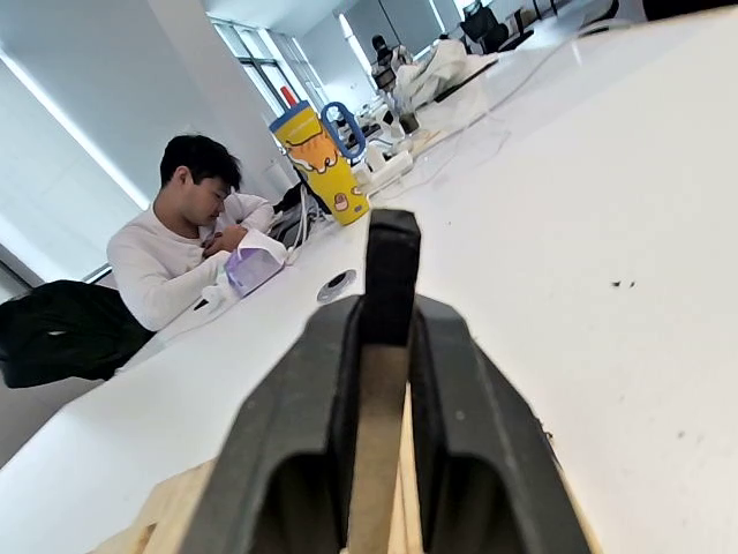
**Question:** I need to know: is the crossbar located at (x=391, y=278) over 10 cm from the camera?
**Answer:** no

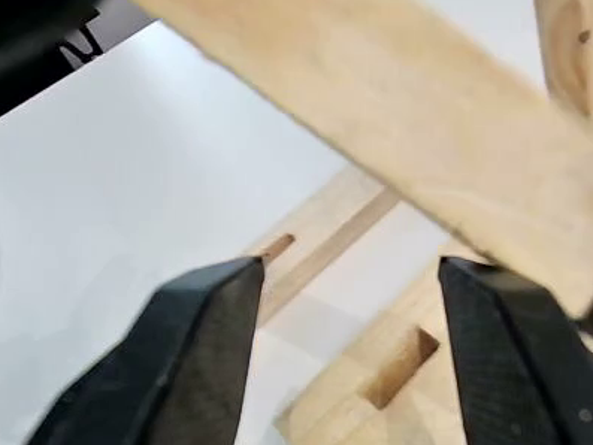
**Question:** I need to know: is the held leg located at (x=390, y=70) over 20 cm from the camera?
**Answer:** no

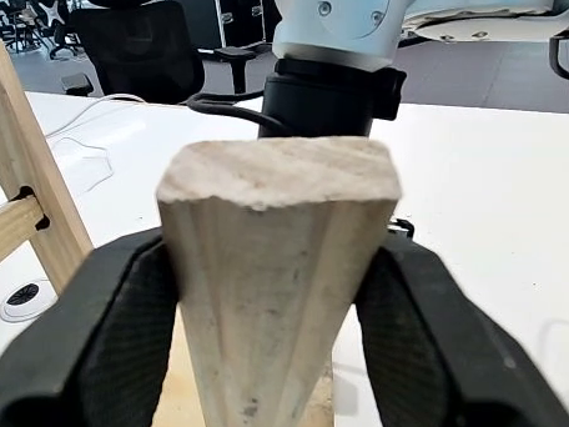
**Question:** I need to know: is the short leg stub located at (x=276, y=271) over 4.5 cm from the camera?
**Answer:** yes

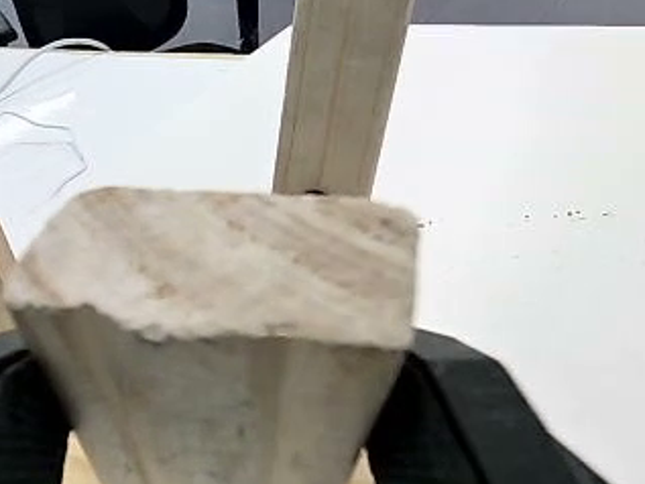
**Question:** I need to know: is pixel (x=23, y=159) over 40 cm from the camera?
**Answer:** yes

